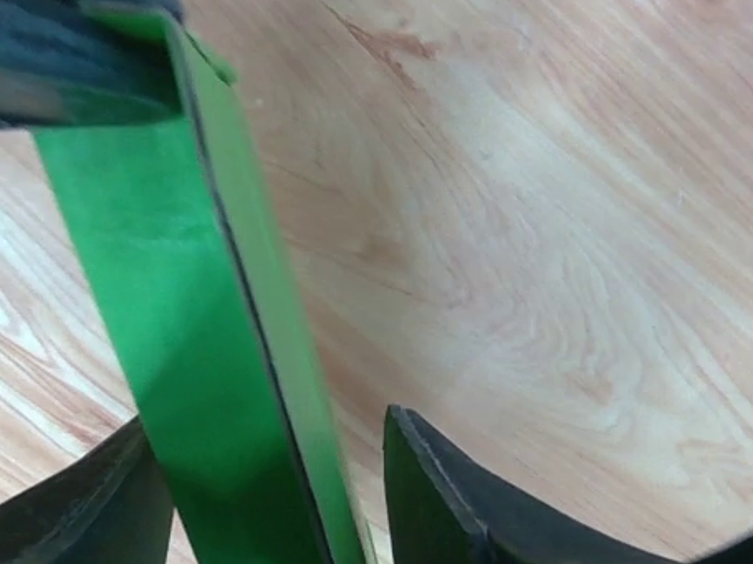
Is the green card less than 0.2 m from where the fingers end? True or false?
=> true
